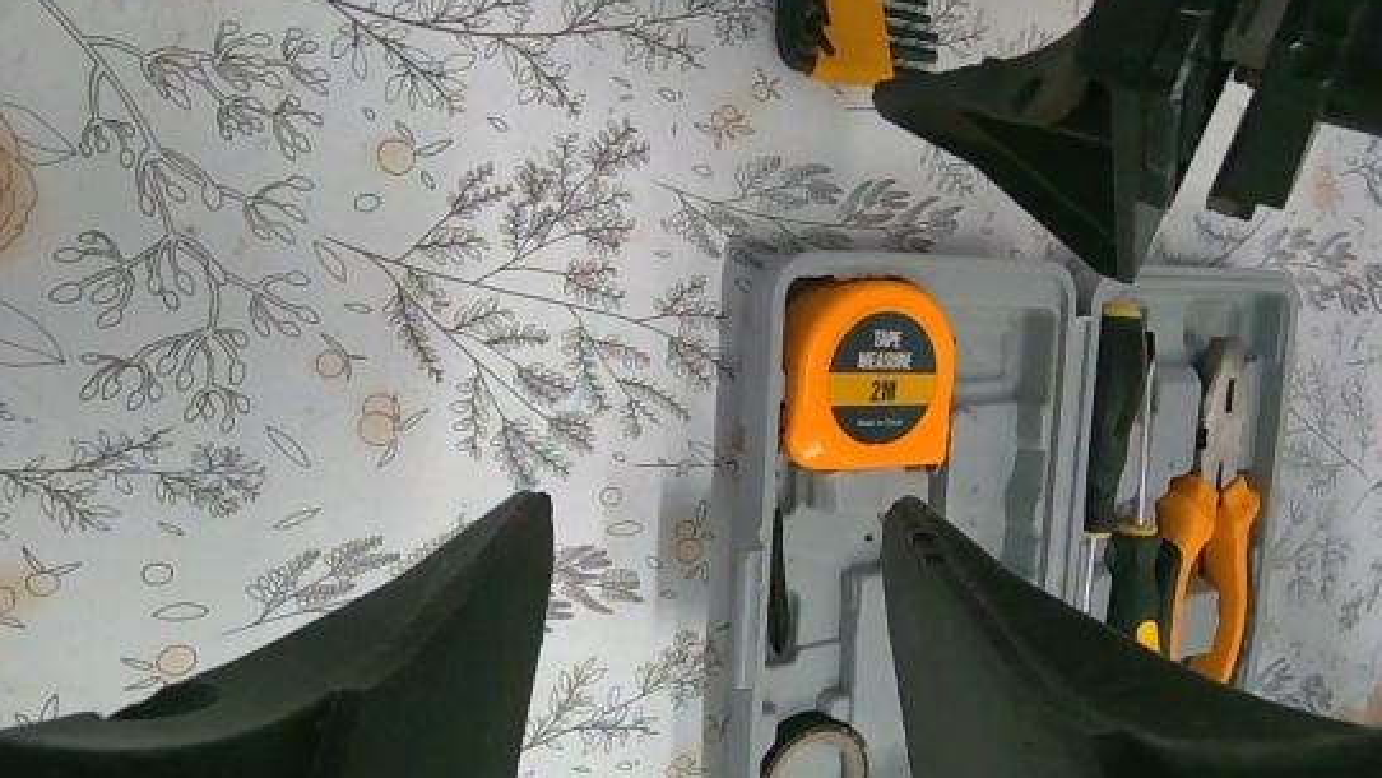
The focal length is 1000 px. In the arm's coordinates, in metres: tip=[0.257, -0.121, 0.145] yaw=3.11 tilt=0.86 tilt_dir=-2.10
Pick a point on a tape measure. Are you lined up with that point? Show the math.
Tape measure: pixel (870, 355)
Where the gripper would land if it went straight down: (475, 393)
Gap right in the image ≈ 0.110 m
Gap up in the image ≈ 0.006 m
Image right, in the arm's axes = (cos(yaw), sin(yaw)) = (cos(3.11), sin(3.11)) = (-1.000, 0.032)
Image up, in the arm's axes = (-sin(yaw), cos(yaw)) = (-0.032, -1.000)
Move = gap right * image right + gap up * image up = 0.110 * (-1.000, 0.032) + 0.006 * (-0.032, -1.000) = (-0.110, -0.002) m
Goal = tip + move = (0.257, -0.121) + (-0.110, -0.002) = (0.147, -0.123) m
Length of the move = sqrt((-0.110)^2 + (-0.002)^2) = 0.110 m
Lined up (within 0.02 m)? 0.110 >= 0.02, so no
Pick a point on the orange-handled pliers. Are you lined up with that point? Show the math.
Orange-handled pliers: pixel (1209, 503)
Where the gripper would land if it went straight down: (475, 393)
Gap right in the image ≈ 0.276 m
Gap up in the image ≈ -0.059 m
Image right, in the arm's axes = (cos(yaw), sin(yaw)) = (cos(3.11), sin(3.11)) = (-1.000, 0.032)
Image up, in the arm's axes = (-sin(yaw), cos(yaw)) = (-0.032, -1.000)
Move = gap right * image right + gap up * image up = 0.276 * (-1.000, 0.032) + (-0.059) * (-0.032, -1.000) = (-0.274, 0.068) m
Goal = tip + move = (0.257, -0.121) + (-0.274, 0.068) = (-0.017, -0.053) m
Length of the move = sqrt((-0.274)^2 + 0.068^2) = 0.282 m
Lined up (within 0.02 m)? 0.282 >= 0.02, so no
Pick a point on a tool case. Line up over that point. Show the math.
Tool case: pixel (1005, 488)
Where the gripper would land if it went straight down: (475, 393)
Gap right in the image ≈ 0.182 m
Gap up in the image ≈ -0.045 m
Image right, in the arm's axes = (cos(yaw), sin(yaw)) = (cos(3.11), sin(3.11)) = (-1.000, 0.032)
Image up, in the arm's axes = (-sin(yaw), cos(yaw)) = (-0.032, -1.000)
Move = gap right * image right + gap up * image up = 0.182 * (-1.000, 0.032) + (-0.045) * (-0.032, -1.000) = (-0.181, 0.051) m
Goal = tip + move = (0.257, -0.121) + (-0.181, 0.051) = (0.076, -0.070) m
Length of the move = sqrt((-0.181)^2 + 0.051^2) = 0.188 m
Lined up already (within 0.02 m)? 0.188 >= 0.02, so no
